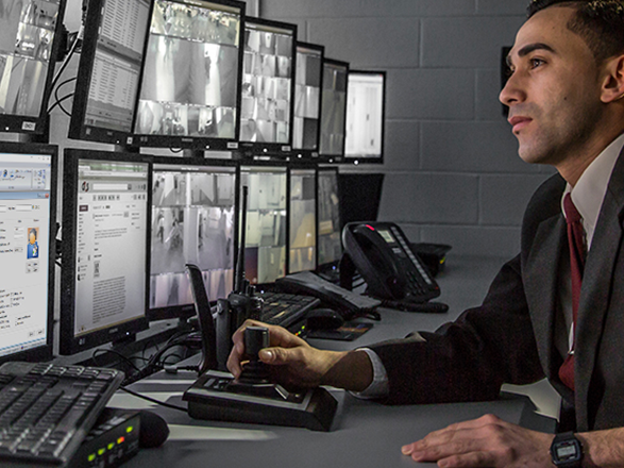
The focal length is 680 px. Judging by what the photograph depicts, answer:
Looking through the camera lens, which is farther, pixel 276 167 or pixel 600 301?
pixel 276 167

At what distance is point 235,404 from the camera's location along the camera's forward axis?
3.34ft

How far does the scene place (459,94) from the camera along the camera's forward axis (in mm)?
3524

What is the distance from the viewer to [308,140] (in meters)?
2.49

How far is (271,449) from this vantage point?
93 centimetres

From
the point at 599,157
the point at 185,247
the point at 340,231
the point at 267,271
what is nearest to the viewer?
the point at 599,157

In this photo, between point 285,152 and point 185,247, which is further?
point 285,152

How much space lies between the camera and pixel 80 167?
128cm

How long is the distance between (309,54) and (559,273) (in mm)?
1441

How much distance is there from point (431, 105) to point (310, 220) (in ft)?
4.96

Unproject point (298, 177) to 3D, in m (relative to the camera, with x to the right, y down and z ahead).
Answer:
(-0.05, -0.19, 2.23)

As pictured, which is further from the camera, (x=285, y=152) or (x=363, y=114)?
(x=363, y=114)

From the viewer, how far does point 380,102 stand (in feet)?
10.6

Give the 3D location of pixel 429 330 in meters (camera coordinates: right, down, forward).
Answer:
(0.31, 0.25, 1.77)

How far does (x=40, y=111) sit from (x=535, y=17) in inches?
37.2

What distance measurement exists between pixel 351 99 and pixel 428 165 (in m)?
0.68

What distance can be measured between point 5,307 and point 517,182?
289 cm

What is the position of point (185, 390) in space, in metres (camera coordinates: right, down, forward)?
(-0.21, 0.26, 1.15)

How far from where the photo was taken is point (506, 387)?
134cm

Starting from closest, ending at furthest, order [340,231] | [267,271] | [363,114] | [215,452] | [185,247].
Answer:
[215,452]
[185,247]
[267,271]
[340,231]
[363,114]

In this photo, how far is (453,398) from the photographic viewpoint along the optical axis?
1216mm

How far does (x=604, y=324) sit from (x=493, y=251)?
2.54 meters

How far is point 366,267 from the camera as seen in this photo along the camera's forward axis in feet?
7.14
